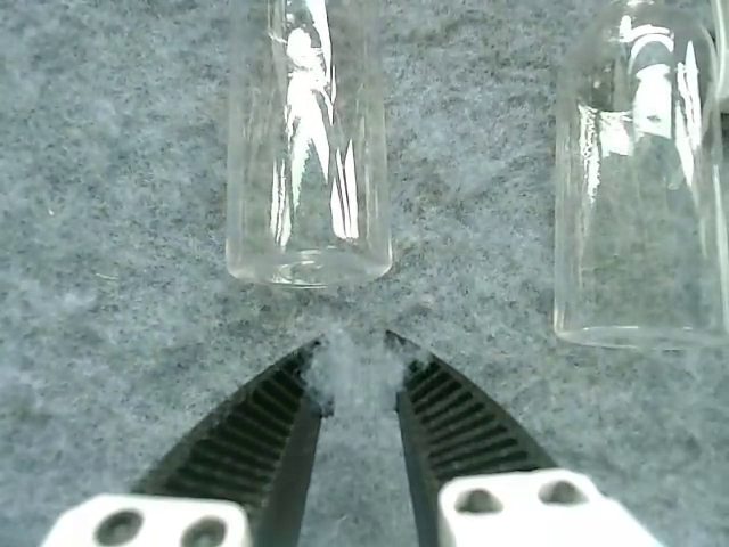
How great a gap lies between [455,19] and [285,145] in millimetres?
83

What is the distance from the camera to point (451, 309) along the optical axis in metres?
0.152

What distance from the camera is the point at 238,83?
16.2cm

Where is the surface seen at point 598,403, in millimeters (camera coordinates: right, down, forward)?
(68, 38, 150)

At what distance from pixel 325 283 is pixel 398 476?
57 millimetres

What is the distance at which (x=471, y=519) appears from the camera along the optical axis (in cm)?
7.2

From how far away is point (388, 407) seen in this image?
0.143 metres

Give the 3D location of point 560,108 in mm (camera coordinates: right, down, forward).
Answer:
(64, -54, 169)

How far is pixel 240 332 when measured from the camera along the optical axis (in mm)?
146

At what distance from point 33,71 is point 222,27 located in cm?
5.9

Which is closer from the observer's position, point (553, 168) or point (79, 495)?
point (79, 495)

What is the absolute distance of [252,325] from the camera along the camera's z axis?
0.147m

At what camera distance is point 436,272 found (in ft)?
0.505

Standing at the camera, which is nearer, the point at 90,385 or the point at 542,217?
the point at 90,385

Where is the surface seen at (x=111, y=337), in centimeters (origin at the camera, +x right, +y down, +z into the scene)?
(-7.0, 1.8, 14.3)

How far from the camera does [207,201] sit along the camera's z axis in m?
0.153

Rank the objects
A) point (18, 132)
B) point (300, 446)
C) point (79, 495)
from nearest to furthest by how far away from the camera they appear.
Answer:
point (300, 446) → point (79, 495) → point (18, 132)

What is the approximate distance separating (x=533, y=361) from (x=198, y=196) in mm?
110

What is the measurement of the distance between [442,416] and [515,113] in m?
0.109

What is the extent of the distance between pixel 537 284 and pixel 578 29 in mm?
92

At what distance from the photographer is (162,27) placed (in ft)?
0.539

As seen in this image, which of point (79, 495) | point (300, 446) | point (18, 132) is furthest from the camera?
point (18, 132)

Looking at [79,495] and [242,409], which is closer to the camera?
[242,409]
